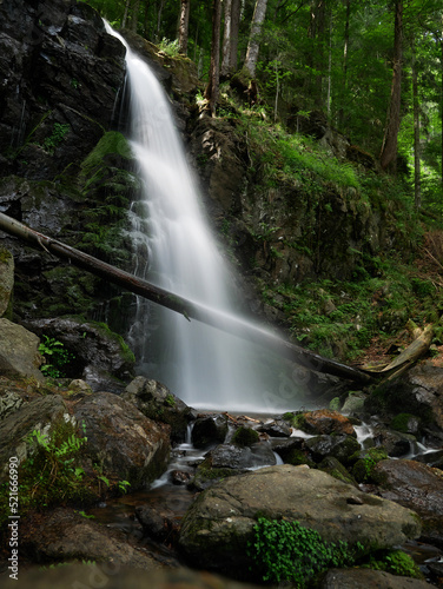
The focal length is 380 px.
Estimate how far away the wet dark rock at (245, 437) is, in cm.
523.8
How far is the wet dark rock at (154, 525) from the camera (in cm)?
307.4
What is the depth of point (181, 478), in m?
4.262
